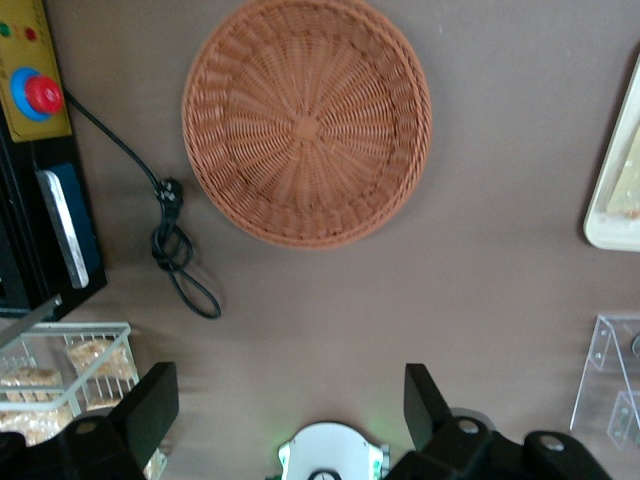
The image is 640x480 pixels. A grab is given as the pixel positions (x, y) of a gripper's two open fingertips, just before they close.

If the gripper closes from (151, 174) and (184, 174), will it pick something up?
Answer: No

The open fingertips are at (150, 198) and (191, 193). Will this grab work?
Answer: Yes

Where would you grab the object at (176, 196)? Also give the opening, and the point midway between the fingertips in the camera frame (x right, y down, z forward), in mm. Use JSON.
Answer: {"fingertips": [[145, 194], [195, 195]], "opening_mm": 71, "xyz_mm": [-210, -69, 532]}

